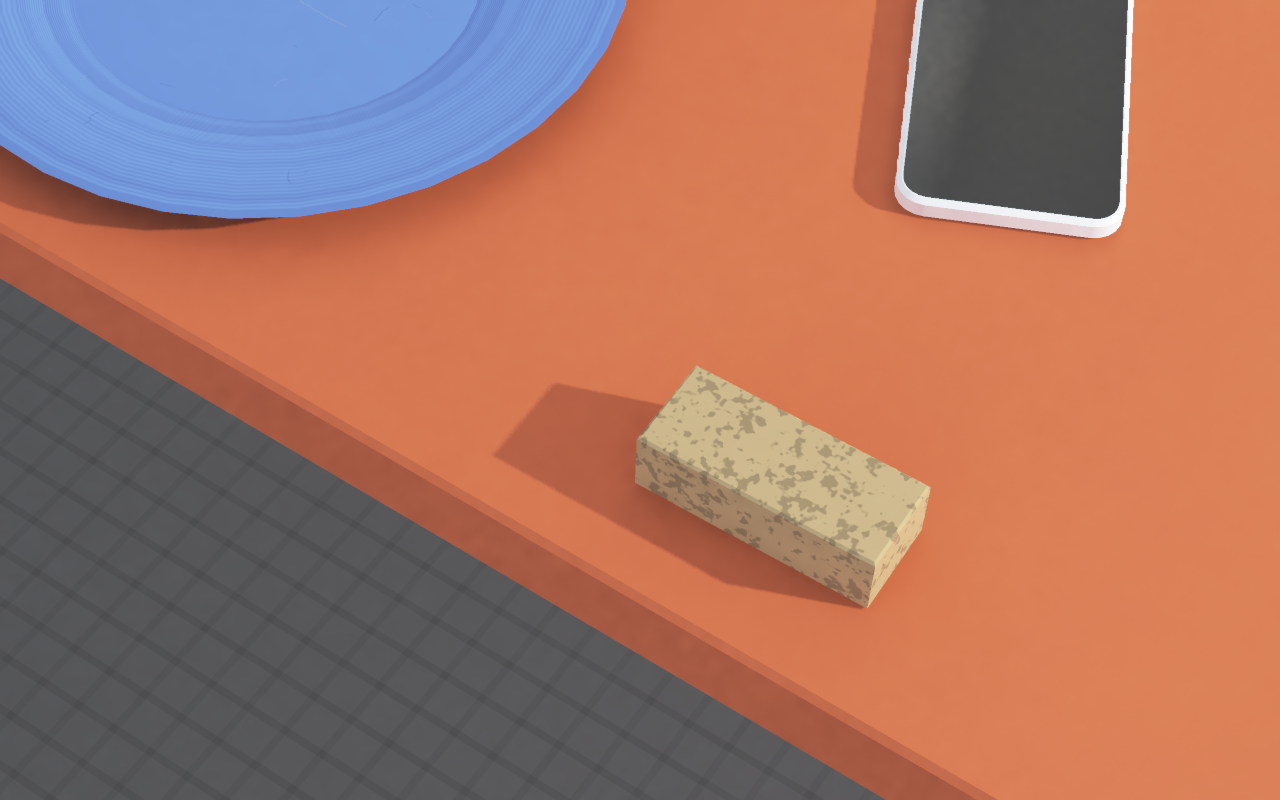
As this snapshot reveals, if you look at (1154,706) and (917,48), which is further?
(917,48)

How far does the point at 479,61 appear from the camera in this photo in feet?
2.472

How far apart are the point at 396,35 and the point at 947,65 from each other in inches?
6.93

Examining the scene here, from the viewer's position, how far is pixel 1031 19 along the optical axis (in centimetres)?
77.2

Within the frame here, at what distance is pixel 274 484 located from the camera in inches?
70.04

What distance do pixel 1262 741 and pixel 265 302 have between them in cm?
30.8

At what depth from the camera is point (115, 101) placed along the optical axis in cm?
74.1

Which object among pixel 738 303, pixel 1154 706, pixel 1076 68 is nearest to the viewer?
pixel 1154 706

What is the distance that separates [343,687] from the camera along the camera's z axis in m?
1.677

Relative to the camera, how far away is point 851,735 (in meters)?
0.630

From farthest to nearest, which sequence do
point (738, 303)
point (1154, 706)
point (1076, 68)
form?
1. point (1076, 68)
2. point (738, 303)
3. point (1154, 706)

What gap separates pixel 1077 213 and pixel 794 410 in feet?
0.368

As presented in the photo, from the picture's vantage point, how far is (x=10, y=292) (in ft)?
6.175

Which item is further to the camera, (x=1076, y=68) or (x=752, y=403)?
(x=1076, y=68)

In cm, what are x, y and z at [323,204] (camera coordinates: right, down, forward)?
(-9.4, -5.8, 70.9)

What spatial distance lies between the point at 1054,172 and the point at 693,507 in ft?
0.546

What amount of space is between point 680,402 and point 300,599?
1.101 m

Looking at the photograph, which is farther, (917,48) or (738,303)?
(917,48)

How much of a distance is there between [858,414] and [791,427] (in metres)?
0.038

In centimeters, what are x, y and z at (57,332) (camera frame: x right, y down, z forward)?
(-45.3, -5.2, 186.0)

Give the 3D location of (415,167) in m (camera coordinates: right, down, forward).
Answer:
(-0.068, -0.070, 0.720)

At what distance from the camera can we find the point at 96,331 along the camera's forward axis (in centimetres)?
72.9

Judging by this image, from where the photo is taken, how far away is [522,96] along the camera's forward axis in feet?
2.426
